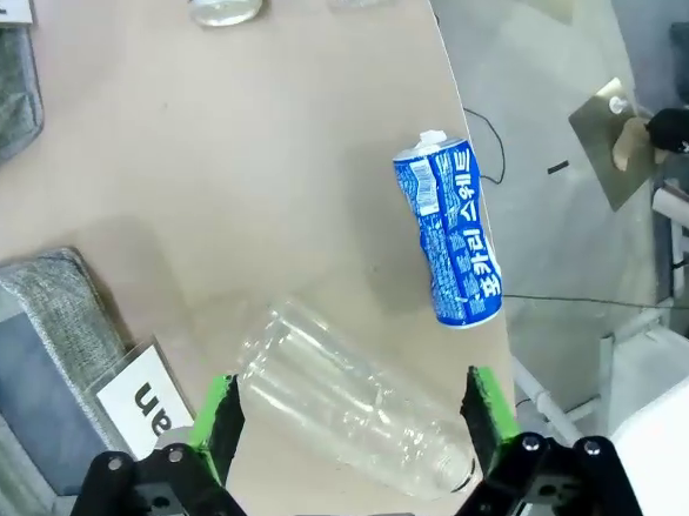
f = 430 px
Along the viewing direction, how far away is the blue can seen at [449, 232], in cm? about 27.0 cm
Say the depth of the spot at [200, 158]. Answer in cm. about 28.5 cm
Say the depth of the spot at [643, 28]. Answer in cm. about 111.0 cm
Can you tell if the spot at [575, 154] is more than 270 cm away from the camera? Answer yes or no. no
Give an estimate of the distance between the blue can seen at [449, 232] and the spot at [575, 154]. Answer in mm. about 1201 mm
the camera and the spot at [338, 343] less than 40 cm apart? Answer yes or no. yes
